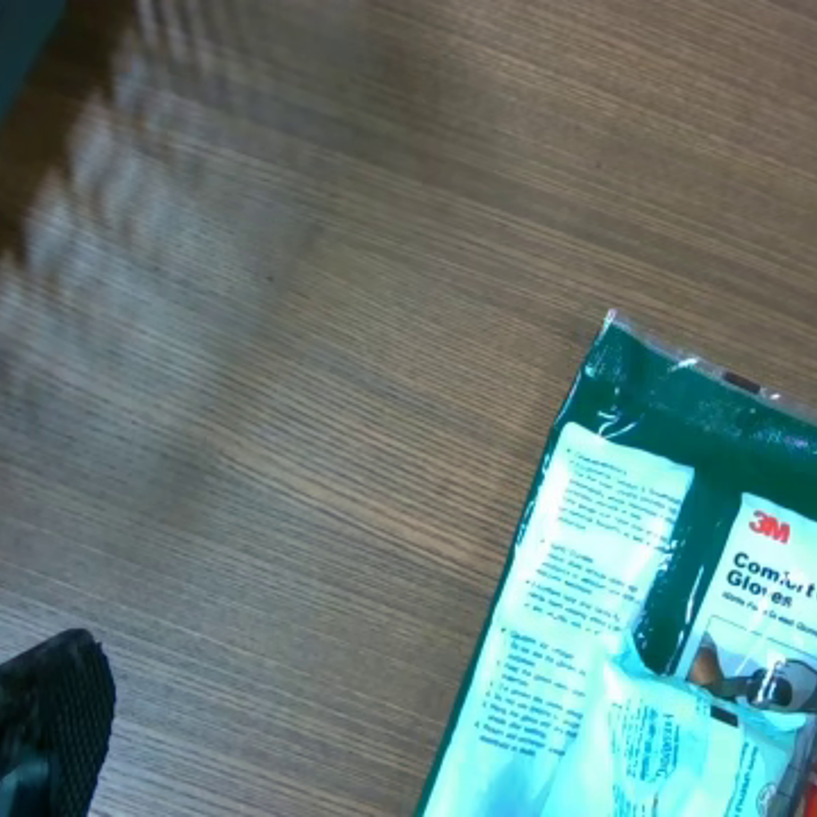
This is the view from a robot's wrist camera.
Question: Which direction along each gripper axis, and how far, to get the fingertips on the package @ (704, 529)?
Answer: Right 3.0 in; down 3.4 in; forward 6.0 in

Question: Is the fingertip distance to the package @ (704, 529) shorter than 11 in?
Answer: Yes

